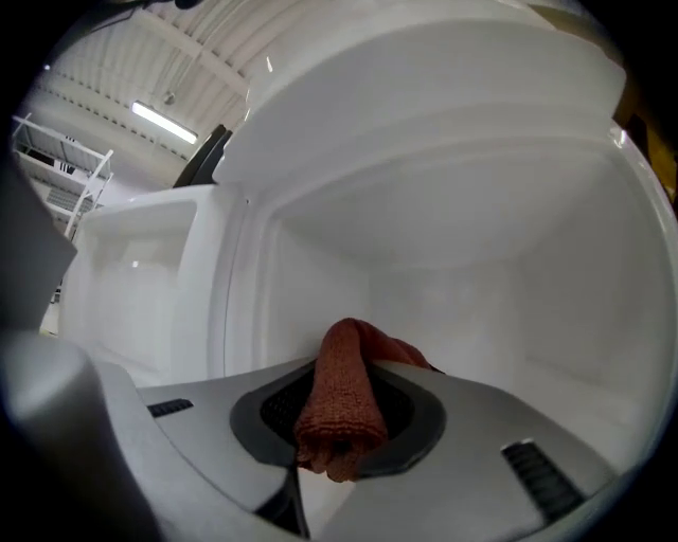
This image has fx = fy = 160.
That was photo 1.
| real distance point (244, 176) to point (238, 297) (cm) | 7.8 |
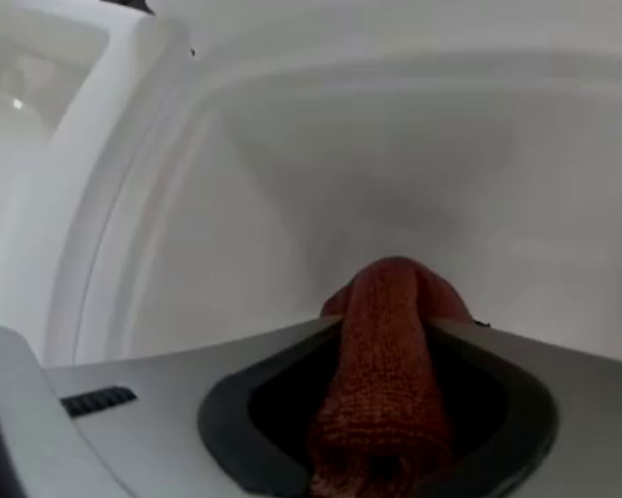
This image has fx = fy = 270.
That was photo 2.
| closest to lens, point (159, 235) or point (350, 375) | point (350, 375) |
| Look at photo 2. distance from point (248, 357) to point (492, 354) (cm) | 7.0 |
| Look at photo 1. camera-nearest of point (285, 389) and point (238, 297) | point (285, 389) |
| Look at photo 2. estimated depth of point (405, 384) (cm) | 7.2 |
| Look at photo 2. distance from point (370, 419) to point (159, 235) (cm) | 10.6 |
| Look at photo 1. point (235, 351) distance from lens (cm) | 8.0 |
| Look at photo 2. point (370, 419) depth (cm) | 6.4 |
